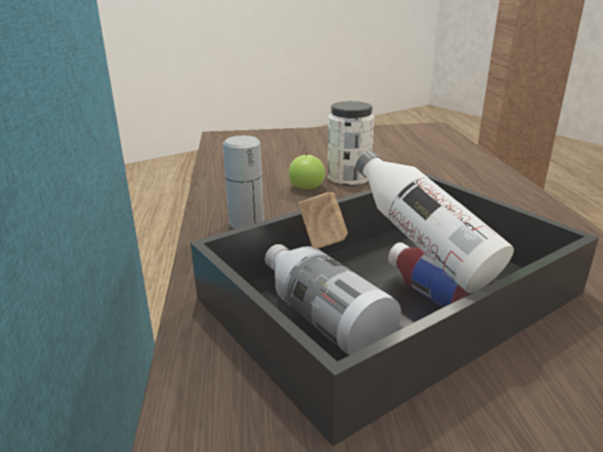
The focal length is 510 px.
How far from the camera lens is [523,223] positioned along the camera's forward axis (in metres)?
0.634

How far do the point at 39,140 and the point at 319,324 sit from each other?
536 mm

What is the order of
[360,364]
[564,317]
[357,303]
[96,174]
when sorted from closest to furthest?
[360,364]
[357,303]
[564,317]
[96,174]

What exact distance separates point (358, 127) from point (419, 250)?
0.343m

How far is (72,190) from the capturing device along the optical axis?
2.914ft

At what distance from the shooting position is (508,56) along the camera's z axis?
1.809 metres

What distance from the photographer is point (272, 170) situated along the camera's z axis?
996mm

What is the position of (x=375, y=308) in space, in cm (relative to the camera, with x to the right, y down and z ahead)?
(6.9, 7.7, 47.2)

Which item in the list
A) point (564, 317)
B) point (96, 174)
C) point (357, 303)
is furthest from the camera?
point (96, 174)

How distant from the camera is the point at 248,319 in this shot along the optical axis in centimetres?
48.6

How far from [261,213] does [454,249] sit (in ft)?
1.116

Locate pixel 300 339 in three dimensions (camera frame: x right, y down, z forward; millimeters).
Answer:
(-1, 93, 413)

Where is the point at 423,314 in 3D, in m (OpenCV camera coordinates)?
(0.135, 0.099, 0.562)

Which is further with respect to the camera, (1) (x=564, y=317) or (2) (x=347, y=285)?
(1) (x=564, y=317)

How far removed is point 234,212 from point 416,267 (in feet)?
0.962

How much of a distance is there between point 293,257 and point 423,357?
0.176 meters

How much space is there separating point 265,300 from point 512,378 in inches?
9.60

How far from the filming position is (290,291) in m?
0.532

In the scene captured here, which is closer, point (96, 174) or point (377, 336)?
point (377, 336)

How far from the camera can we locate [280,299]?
0.590m

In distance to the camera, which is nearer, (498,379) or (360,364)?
(360,364)

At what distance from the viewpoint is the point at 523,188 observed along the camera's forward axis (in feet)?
2.961

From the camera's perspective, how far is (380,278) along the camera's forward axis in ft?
2.072
